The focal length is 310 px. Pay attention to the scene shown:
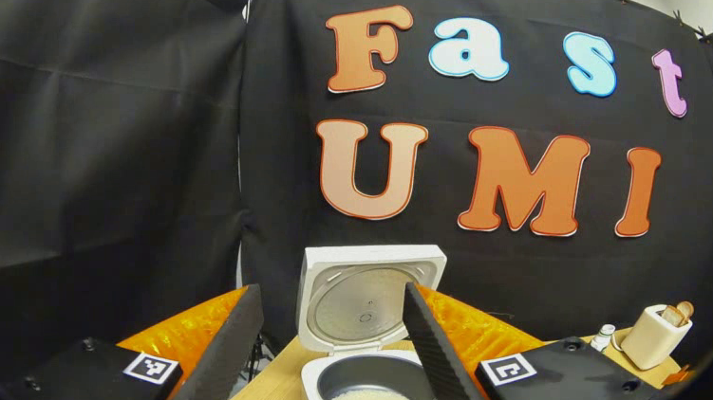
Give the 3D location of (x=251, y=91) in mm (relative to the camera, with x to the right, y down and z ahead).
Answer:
(-349, -405, 903)

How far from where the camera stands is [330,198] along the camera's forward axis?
893mm

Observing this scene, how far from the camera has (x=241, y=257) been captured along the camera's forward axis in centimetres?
97.9

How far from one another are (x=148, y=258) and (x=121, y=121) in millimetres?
374

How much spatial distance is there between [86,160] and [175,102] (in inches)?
12.13

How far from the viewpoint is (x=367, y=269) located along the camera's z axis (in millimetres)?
435

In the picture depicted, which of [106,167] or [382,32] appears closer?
[106,167]

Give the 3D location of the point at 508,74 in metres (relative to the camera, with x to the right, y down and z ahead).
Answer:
(0.437, -0.382, 0.708)

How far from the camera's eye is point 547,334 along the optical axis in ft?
2.425

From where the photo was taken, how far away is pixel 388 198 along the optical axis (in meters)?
0.840

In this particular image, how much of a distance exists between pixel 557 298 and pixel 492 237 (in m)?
0.333

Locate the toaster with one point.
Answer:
[655,335]

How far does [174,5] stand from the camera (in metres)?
0.540

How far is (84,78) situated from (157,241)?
47.1cm

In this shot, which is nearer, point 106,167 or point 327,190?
point 106,167

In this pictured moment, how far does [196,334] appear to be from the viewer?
0.097 m

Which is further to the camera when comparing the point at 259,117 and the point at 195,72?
the point at 259,117

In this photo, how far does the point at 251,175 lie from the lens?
0.941m
